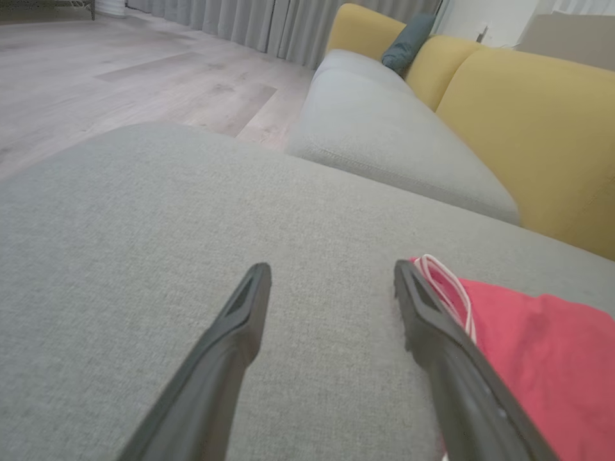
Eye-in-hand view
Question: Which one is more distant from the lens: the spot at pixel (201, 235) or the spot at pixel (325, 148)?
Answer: The spot at pixel (325, 148).

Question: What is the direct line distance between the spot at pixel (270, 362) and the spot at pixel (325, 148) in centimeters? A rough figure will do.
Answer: 53 cm.

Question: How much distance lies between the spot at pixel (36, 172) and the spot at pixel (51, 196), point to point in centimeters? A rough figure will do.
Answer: 5 cm.

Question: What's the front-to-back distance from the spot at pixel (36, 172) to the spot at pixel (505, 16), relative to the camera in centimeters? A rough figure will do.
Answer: 147 cm.

